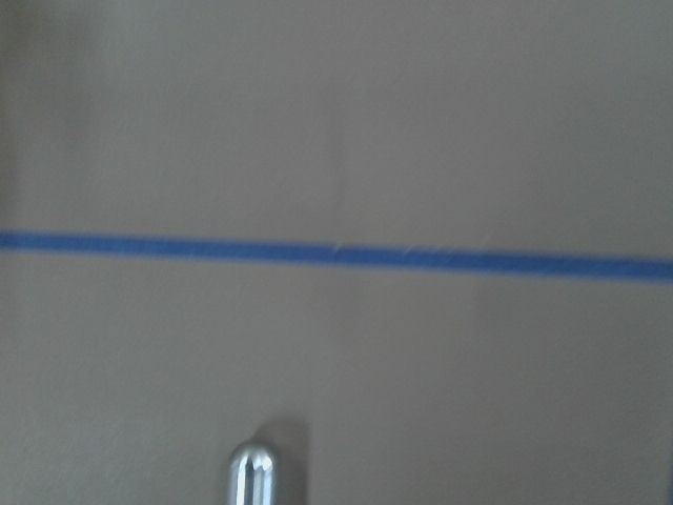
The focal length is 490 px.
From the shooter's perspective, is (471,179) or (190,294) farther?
(190,294)

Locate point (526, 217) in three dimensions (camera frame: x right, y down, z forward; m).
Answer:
(0.091, -0.018, 0.235)

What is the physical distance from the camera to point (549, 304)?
0.23 metres

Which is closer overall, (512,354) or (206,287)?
(512,354)

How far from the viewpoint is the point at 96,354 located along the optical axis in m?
0.27

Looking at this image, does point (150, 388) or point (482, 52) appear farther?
point (150, 388)

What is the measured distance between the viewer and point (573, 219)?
9.14 inches

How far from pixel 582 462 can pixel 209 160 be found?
9.38 inches

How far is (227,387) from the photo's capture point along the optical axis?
258mm

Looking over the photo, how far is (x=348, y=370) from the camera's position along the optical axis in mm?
249

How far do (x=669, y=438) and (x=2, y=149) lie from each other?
0.38 metres

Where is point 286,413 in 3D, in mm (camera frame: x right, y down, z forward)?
(-26, 82, 254)

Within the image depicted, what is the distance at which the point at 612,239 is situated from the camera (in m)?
0.23

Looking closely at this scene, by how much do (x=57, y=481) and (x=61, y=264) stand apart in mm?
122

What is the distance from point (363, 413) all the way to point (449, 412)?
0.04 meters

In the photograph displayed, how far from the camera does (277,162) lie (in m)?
0.25

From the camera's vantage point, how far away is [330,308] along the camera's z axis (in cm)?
25.0

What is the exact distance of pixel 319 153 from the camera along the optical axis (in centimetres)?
24.9

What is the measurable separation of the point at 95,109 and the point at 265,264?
0.13 m

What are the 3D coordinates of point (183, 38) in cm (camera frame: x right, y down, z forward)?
(-8.1, -11.4, 25.7)

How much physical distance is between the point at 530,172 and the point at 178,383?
21.0 cm
